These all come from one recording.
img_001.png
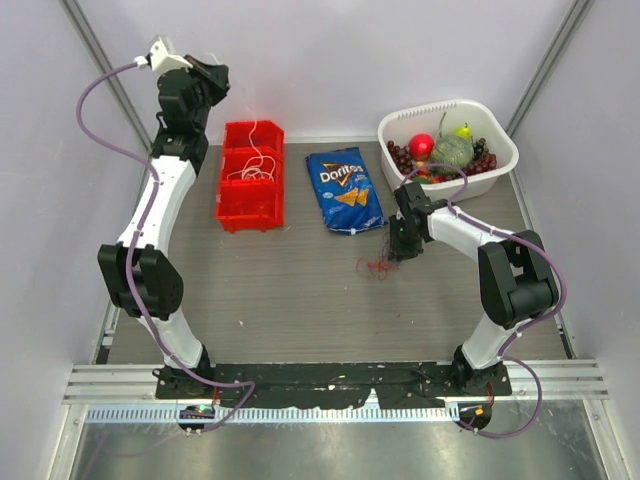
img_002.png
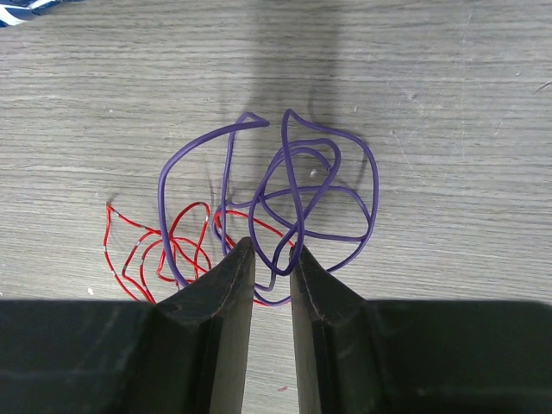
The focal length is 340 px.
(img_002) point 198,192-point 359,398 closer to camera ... point 359,398
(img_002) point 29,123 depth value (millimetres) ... 159
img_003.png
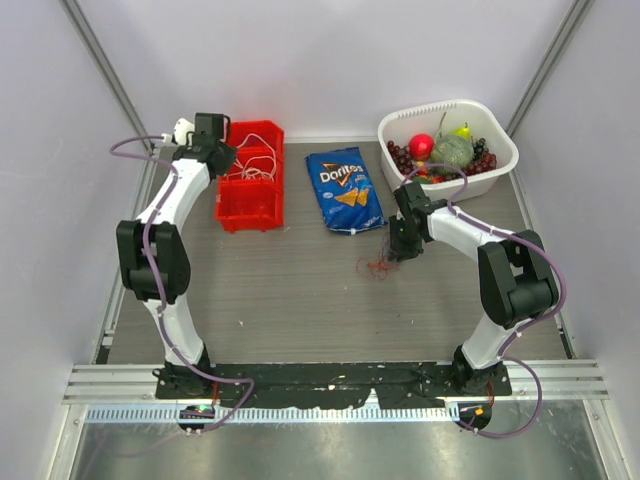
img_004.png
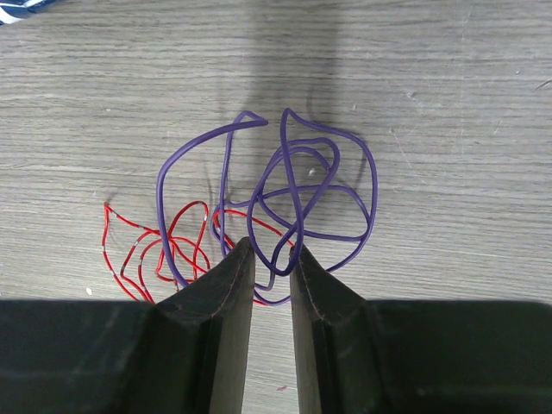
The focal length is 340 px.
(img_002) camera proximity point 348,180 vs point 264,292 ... point 348,180
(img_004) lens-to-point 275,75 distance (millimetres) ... 127
